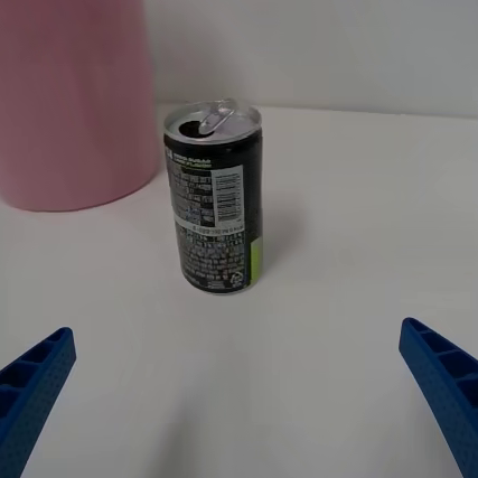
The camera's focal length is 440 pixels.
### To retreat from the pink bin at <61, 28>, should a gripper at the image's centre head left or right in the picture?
right

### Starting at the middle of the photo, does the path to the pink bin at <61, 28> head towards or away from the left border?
towards

